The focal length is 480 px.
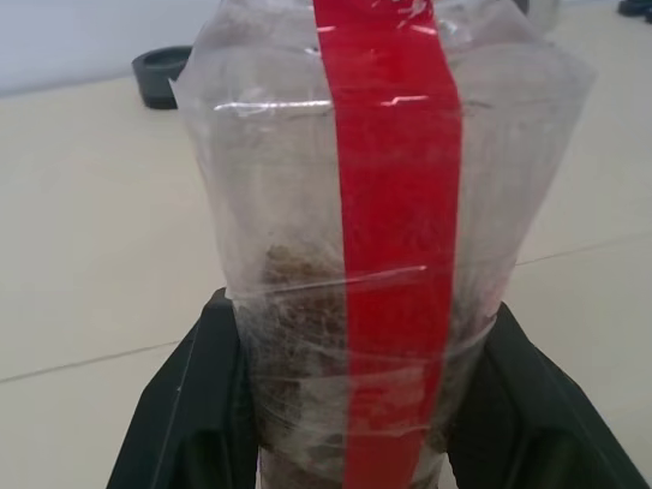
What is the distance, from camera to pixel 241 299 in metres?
0.064

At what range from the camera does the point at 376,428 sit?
0.206 ft

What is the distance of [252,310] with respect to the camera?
63mm

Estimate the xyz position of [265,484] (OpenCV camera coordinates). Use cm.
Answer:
(-1.0, 4.0, 7.6)

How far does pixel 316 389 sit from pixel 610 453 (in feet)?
0.130

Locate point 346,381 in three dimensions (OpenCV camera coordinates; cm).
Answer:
(0.3, 1.8, 6.1)

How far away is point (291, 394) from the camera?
64 mm

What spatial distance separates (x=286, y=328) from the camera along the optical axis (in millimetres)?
60

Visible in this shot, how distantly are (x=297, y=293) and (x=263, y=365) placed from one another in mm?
13

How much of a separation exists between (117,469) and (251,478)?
19 millimetres

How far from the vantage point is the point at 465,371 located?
0.065 m

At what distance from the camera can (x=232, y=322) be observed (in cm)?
7.0

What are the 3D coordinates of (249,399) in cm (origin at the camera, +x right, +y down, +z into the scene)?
(-1.1, 2.2, 6.6)

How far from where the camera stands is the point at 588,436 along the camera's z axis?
2.45 inches

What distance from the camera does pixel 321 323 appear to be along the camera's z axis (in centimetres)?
5.9

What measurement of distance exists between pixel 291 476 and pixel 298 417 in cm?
1.2
